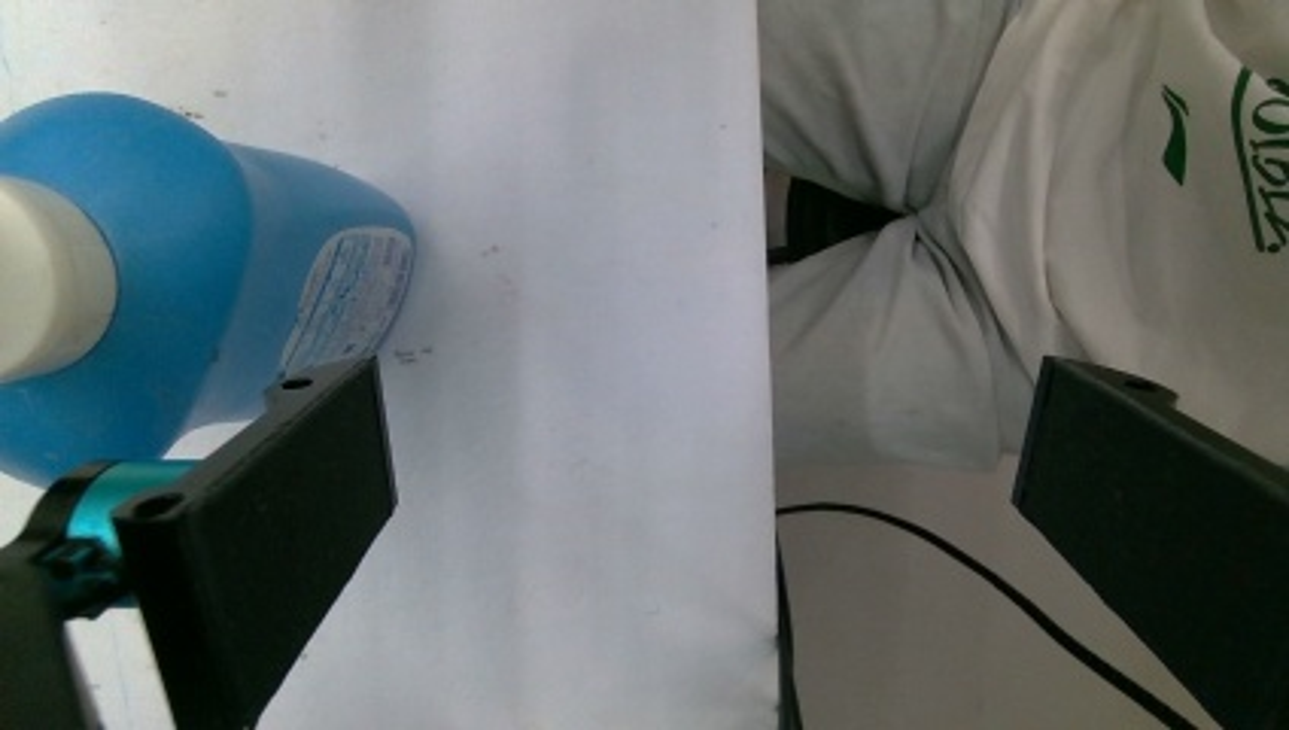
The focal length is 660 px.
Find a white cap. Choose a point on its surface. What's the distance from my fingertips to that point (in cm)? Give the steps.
Where the fingertips would meet: at (700, 408), depth: about 11.4 cm
White cap: at (56, 257), depth: about 10.3 cm
Ahead = object depth - fingertip depth = 10.3 - 11.4 = -1.1 cm
Right of the fingertips: about -10.2 cm
Down from the fingertips: about -2.5 cm
Straight-line distance = sqrt(ahead^2 + right^2 + down^2) = sqrt((-1.1)^2 + (-10.2)^2 + (-2.5)^2) = 10.6 cm
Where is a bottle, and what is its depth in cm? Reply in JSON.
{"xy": [208, 260], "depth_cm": 12.7}
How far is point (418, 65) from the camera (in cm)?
27.2
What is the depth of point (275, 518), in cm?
6.9
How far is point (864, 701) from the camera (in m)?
1.08
